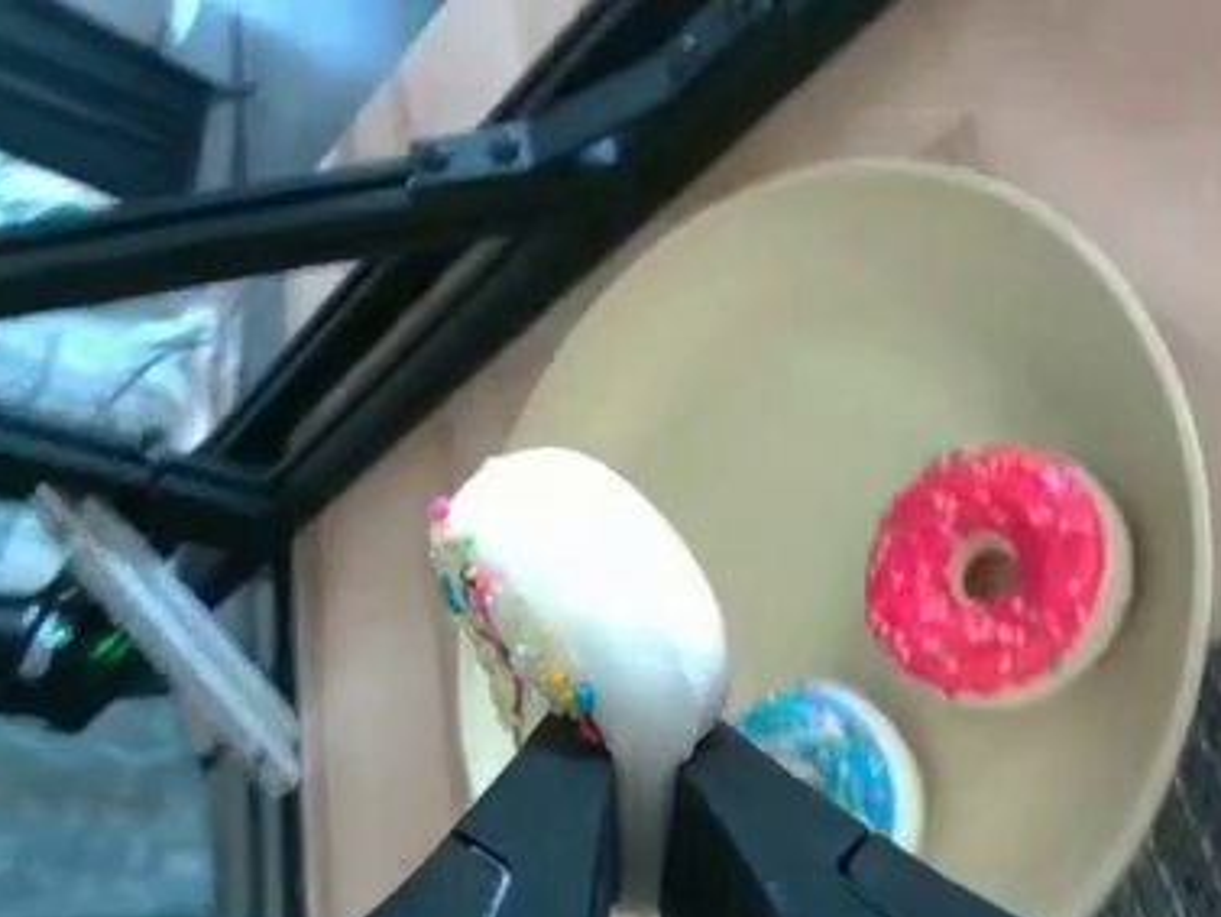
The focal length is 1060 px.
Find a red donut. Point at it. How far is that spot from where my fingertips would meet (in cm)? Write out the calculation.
Where the fingertips would meet: pixel (651, 763), depth ≈ 10.9 cm
Red donut: pixel (995, 578), depth ≈ 19.9 cm
Ahead = object depth - fingertip depth = 19.9 - 10.9 = 9.0 cm
Right of the fingertips ≈ 7.4 cm
Down from the fingertips ≈ -1.9 cm
Distance = sqrt(ahead^2 + right^2 + down^2) = sqrt(9.0^2 + 7.4^2 + (-1.9)^2) = 11.8 cm
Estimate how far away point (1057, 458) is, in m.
0.197
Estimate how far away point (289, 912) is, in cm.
41.1
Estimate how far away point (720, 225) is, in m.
0.264
